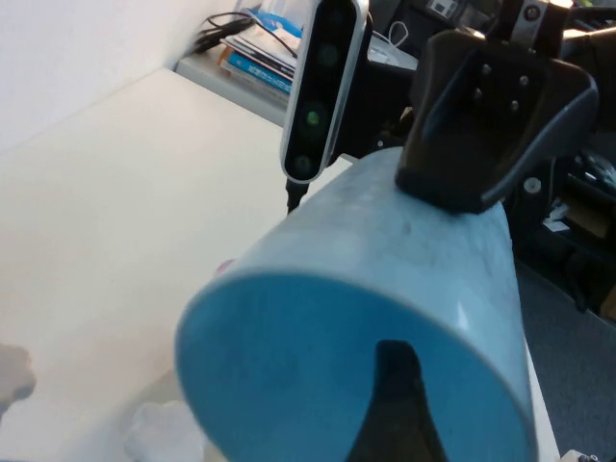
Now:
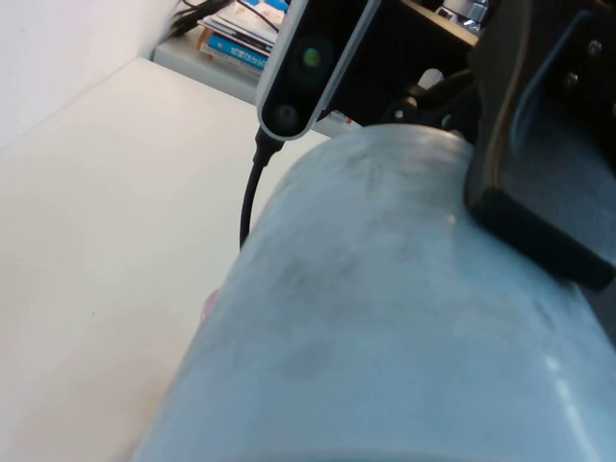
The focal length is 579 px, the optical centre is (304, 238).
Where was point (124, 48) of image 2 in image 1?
[151, 58]
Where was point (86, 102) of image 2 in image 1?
[112, 104]
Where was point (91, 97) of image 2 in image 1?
[117, 100]
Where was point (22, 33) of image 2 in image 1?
[64, 33]
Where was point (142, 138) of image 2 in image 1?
[162, 140]
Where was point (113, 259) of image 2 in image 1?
[130, 241]
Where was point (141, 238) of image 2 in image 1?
[157, 226]
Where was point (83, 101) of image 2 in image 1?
[109, 102]
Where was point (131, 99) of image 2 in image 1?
[153, 105]
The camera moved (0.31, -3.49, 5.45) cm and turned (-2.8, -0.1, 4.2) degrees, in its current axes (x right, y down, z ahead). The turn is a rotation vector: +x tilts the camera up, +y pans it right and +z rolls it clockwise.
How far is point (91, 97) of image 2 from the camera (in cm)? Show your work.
Same point in image 1: (117, 100)
Lens distortion: small
Corrected for the turn = (117, 100) rotated by (2.8, 0.1, -4.2) degrees = (105, 84)
Parallax in x = 105 - 91 = 14 px
Pixels from centre = 105 - 304 = -199 px
Depth = (focal length * move right - pixels from centre * move ahead) / parallax = (579 * 0.31 - (-199) * 5.45) / 14 = (179.49 - (-1084.55)) / 14 = 1264.04 / 14 = 90.3 cm
